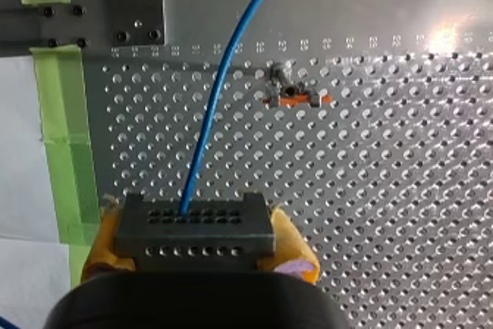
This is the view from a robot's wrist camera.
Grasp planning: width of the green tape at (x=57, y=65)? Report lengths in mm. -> I'd say 49 mm.
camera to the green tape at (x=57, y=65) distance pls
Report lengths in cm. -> The green tape at (x=57, y=65) sits about 44.3 cm away.
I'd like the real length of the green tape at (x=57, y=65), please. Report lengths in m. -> My estimate is 0.215 m.
